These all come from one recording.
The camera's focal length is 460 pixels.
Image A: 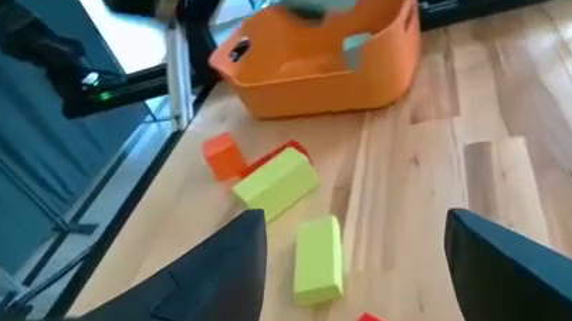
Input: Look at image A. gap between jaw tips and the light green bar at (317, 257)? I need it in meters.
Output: My estimate: 0.198 m.
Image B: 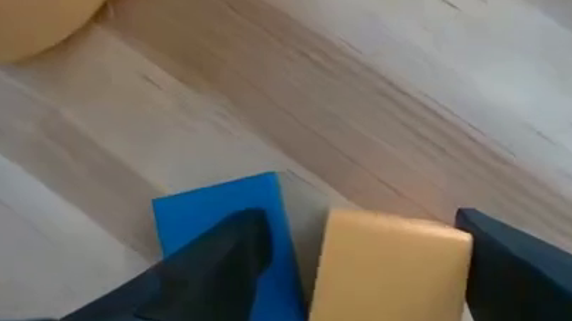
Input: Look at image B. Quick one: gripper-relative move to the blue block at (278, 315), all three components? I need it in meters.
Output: Move the gripper 0.020 m to the left, 0.018 m down and 0.010 m back.
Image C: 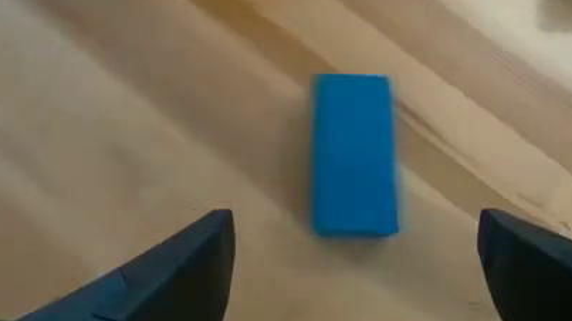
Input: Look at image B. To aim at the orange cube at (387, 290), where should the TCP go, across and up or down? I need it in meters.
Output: Just 0.003 m to the right and 0.003 m down.
